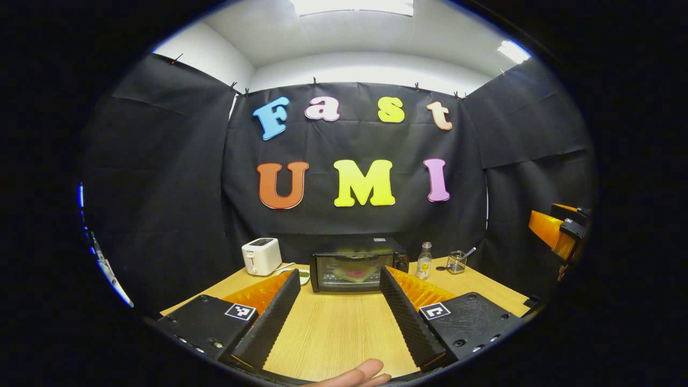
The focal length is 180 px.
Find the depth of the white toaster at pixel (261, 257).
1: 24 in
2: 39 in
1: 24 in
How far off is the electric oven at pixel (359, 264) from whoever took this picture?
1: 56 in
2: 13 in
3: 34 in
4: 21 in
4: 21 in
Depth estimate for pixel (478, 214), please.
1: 67 in
2: 34 in
3: 253 in
4: 130 in
2: 34 in
From the camera, how far is pixel (226, 173)?
1: 16 in
2: 53 in
3: 36 in
4: 24 in
3: 36 in
How much distance lies between the electric oven at pixel (359, 264) and the white toaster at pixel (261, 257), point to point?
1: 16 in
2: 3 in
3: 7 in
4: 33 in
1: 16 in
What's the length of the vector from pixel (478, 214) to pixel (301, 291)?
1: 45 in
2: 23 in
3: 88 in
1: 45 in
How far away does pixel (402, 269) sit from the point where this was shot?
1: 19 in
2: 12 in
3: 8 in
4: 5 in
1: 19 in
Farther one, pixel (428, 286) or pixel (486, 207)?
1: pixel (486, 207)
2: pixel (428, 286)
1: pixel (486, 207)
